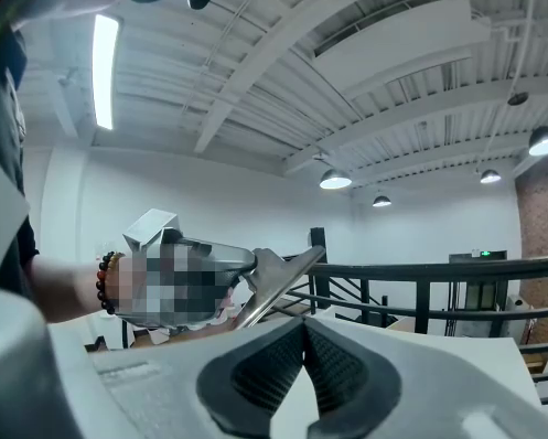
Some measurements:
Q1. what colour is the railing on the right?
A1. Black

Q2. Estimate depth: the point at (276, 275). Reply in plain English.
A2. Roughly 0.21 metres from the viewpoint.

Q3. Based on this photo, what's the distance between the point at (276, 275) and pixel (426, 319)? Reply in plain English.
A3. It comes to 0.78 metres.

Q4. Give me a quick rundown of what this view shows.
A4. It's an indoor space with pale walls, exposed ceiling beams and several hanging lamps. On the left a person's arm with a beaded bracelet reaches in by a grey metallic-looking device, and dark gripper jaws are at the bottom. A dark railing runs across the right side.

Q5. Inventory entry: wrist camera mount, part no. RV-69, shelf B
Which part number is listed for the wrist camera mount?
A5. RV-69

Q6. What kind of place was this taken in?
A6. An indoor room with a high, exposed-beam ceiling and a railing.

Q7. Compute the depth of pixel (440, 234) in camera coordinates. Reply in plain English.
A7. Somewhere near 3.69 metres.

Q8. Does pixel (409, 214) appear deeper in the image than pixel (296, 130)? Return a boolean.
A8. true

